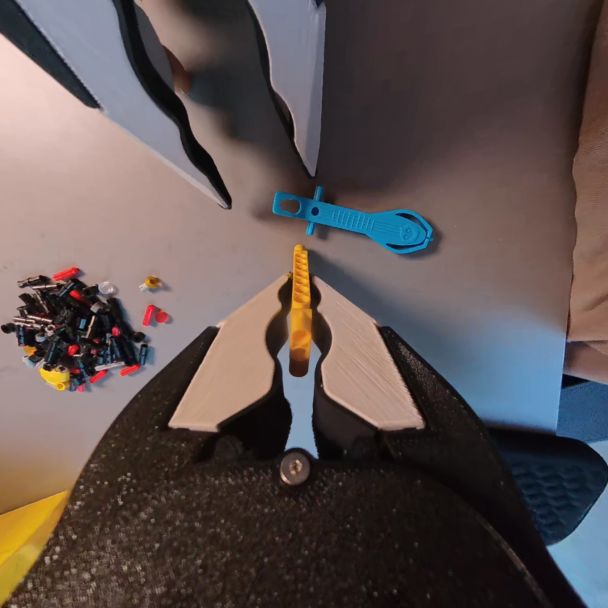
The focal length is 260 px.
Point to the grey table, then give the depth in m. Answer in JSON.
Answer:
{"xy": [428, 330], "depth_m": 0.191}

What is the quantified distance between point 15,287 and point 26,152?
9.0 centimetres

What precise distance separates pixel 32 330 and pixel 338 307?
22.5 centimetres

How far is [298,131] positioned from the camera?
11.1 centimetres

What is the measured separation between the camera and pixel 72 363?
19.0 cm

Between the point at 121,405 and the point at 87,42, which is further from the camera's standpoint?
the point at 121,405

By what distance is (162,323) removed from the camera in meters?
0.188

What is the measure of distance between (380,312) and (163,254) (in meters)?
0.154

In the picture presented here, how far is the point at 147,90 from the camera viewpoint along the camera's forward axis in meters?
0.089

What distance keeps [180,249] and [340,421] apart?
5.97 inches

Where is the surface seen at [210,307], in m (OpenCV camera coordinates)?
(-0.067, 0.002, 0.184)

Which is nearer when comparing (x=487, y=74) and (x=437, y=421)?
(x=437, y=421)

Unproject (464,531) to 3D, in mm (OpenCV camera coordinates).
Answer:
(27, 39, 44)

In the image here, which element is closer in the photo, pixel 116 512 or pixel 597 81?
pixel 116 512

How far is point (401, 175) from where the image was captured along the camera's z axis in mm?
155

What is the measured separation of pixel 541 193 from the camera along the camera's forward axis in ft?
0.522

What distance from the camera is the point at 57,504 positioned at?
0.749 feet

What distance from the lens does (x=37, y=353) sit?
188 mm
